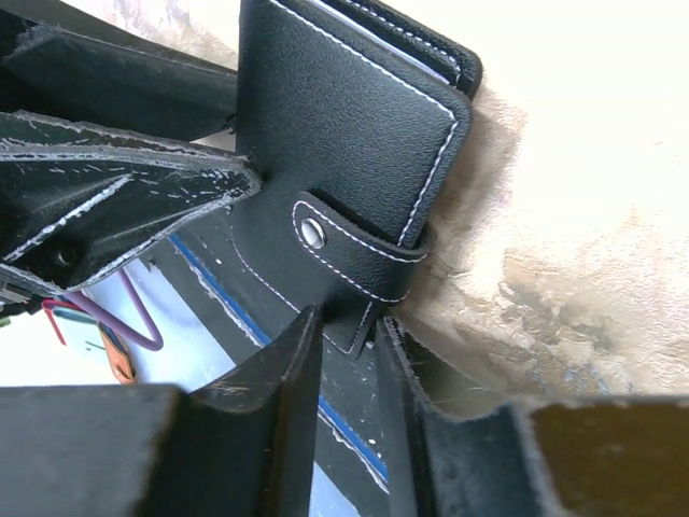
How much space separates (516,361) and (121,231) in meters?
0.13

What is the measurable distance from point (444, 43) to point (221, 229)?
0.499 ft

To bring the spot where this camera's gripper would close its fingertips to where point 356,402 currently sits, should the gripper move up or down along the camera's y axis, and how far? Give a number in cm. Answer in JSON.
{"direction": "down", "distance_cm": 4.1}

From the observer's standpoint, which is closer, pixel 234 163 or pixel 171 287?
pixel 234 163

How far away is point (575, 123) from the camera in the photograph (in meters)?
0.08

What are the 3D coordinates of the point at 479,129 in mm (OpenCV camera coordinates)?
(29, -31, 98)

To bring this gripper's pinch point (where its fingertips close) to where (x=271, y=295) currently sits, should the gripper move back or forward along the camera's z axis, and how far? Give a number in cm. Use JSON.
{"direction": "forward", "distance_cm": 5.0}

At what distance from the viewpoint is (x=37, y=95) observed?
0.464 feet

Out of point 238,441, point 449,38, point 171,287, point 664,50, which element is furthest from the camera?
point 171,287

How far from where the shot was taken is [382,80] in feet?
0.30

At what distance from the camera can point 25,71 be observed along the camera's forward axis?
0.437 feet

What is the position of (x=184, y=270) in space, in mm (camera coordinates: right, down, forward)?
(-107, 4, 268)

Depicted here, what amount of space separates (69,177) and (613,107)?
0.13 metres

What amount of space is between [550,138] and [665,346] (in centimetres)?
4.9

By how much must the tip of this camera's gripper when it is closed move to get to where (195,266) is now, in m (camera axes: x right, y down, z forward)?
(-0.093, -0.017, 0.104)

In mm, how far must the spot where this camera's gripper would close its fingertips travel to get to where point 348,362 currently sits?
33

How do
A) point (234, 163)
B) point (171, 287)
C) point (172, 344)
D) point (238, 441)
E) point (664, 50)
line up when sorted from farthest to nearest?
point (172, 344)
point (171, 287)
point (234, 163)
point (664, 50)
point (238, 441)

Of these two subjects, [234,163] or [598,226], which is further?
[234,163]

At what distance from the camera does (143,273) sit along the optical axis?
1.130 feet

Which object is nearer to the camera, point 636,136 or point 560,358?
point 636,136

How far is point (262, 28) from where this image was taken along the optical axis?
0.357 ft

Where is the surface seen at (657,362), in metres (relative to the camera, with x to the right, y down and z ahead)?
(0.065, 0.021, 0.089)

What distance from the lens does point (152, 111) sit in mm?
148

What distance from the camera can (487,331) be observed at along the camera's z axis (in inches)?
4.69

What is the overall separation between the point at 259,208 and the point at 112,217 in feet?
0.15

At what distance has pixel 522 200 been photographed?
9.7 cm
